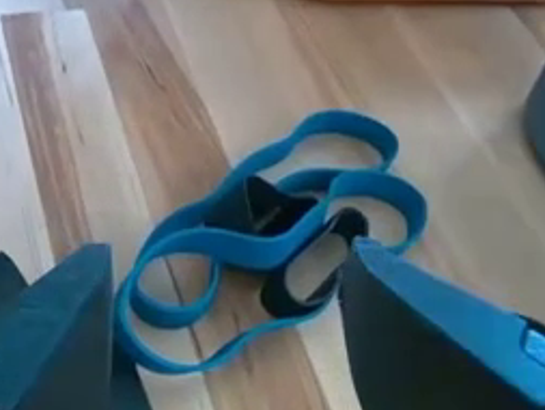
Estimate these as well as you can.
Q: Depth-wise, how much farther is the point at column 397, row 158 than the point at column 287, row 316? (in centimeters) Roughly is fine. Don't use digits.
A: eight centimetres
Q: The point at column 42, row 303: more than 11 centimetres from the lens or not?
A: no
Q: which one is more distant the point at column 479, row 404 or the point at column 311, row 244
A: the point at column 311, row 244
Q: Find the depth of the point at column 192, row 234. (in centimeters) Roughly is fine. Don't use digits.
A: twenty-six centimetres
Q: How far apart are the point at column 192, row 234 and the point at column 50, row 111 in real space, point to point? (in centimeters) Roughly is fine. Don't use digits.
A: ten centimetres
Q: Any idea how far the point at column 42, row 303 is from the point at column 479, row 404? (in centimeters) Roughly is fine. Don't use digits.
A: five centimetres
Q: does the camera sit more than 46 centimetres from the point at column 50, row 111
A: no
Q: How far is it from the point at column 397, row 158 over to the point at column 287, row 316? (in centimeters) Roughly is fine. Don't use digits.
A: eleven centimetres
